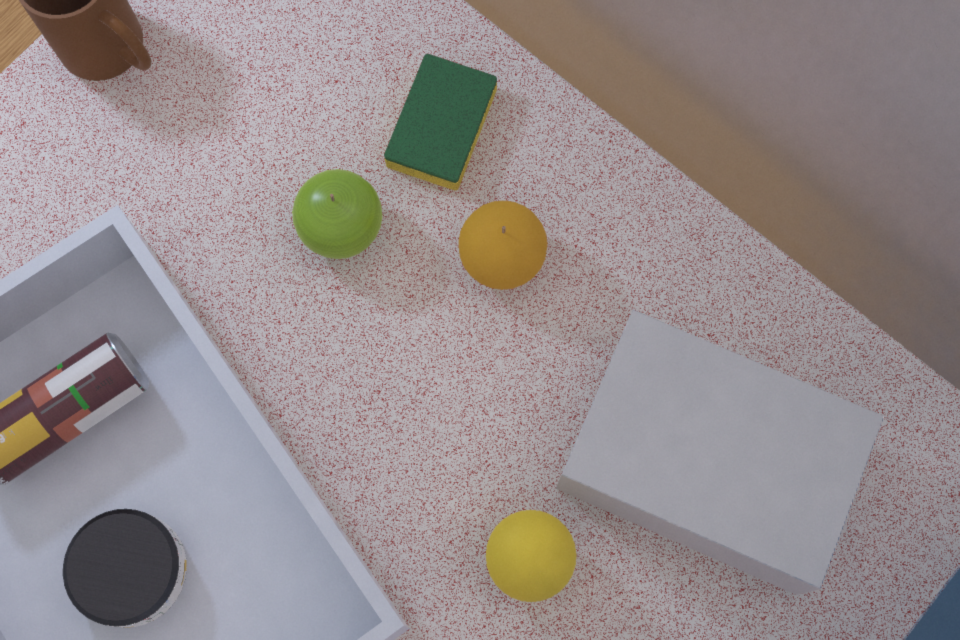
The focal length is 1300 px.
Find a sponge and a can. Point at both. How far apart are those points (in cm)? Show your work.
Sponge: pixel (441, 122), depth ≈ 105.3 cm
Can: pixel (124, 568), depth ≈ 94.8 cm
Gap in the image plane ≈ 41.0 cm
Depth gap = 105.3 - 94.8 = 10.5 cm
Total distance = √(gap in the image plane² + depth gap²) = √(41.0² + 10.5²) = 42.3 cm
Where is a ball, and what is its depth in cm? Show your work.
Location: (531, 555)
Opposite edges: (531, 510), (531, 601)
Size in the image = 601 - 510 = 91 px
Physical size ≈ 6.5 cm
Depth = focal length · physical size / size in the image = 1300 · 6.5 / 91 = 92.9 cm
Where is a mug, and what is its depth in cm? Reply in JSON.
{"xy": [91, 35], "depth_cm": 101.9}
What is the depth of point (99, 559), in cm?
94.9
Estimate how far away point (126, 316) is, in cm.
103.3
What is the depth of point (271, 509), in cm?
99.4
